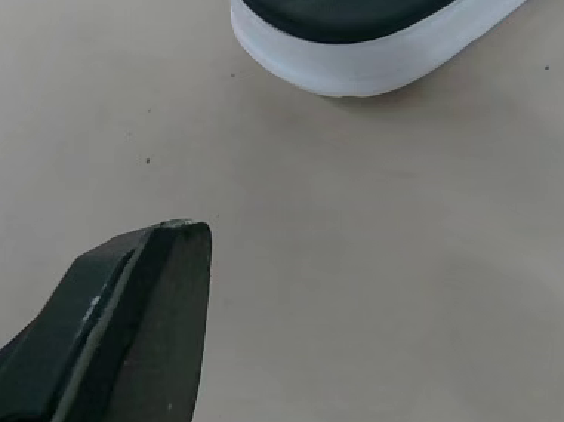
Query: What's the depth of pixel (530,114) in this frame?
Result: 15.1 cm
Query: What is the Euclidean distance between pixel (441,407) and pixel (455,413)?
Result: 0.3 cm
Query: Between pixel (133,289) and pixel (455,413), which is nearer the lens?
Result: pixel (133,289)
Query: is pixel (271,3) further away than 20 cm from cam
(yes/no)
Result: no
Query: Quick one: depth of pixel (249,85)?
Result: 17.8 cm
